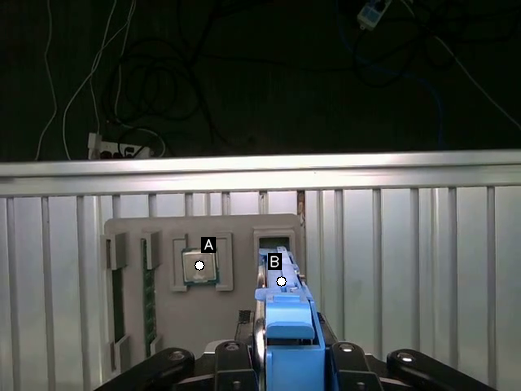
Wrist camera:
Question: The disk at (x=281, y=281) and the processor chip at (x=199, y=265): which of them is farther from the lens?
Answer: processor chip

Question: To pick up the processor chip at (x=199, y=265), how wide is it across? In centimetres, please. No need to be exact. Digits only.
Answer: 4

